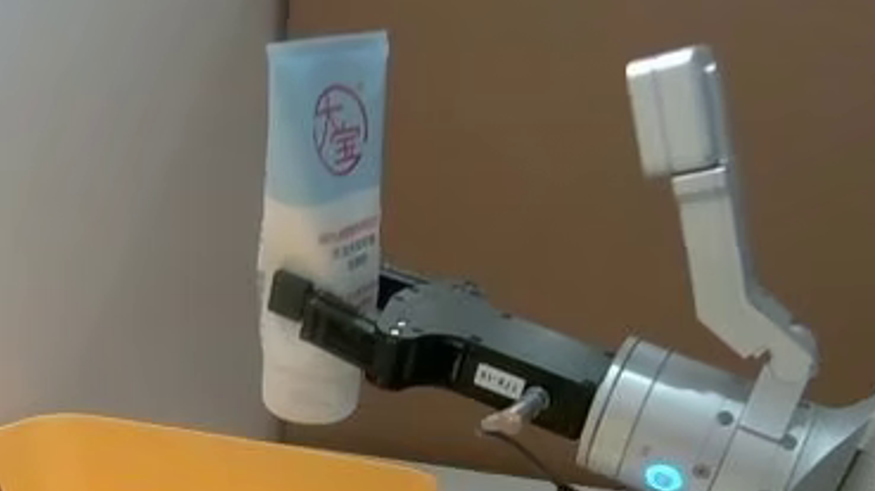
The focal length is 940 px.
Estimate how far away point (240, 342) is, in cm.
91.9
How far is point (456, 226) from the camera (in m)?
0.874
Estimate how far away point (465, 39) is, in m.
0.832
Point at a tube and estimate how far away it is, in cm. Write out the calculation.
Location: (318, 231)
Edge pixels: (314, 423), (327, 39)
Apparent size = √((327 − 314)² + (423 − 39)²) = 384 px
Actual size ≈ 17.4 cm
Distance = focal length × actual size / apparent size = 940 × 17.4 / 384 = 42.6 cm
